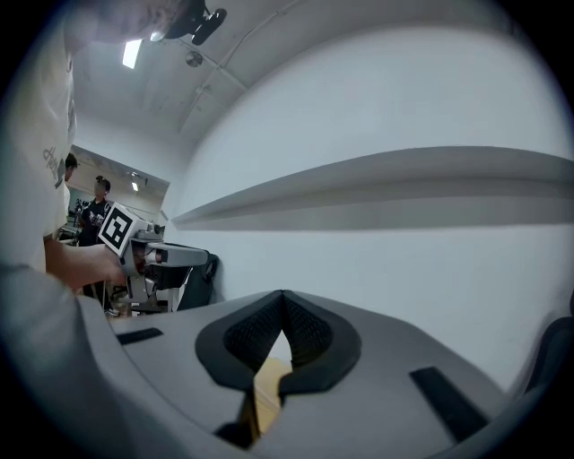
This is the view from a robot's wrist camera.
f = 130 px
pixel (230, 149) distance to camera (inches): 33.1
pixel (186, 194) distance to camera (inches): 53.6
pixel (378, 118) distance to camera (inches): 11.3
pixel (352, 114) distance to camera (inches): 13.4
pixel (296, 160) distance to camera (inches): 16.9
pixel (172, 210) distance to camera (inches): 75.9
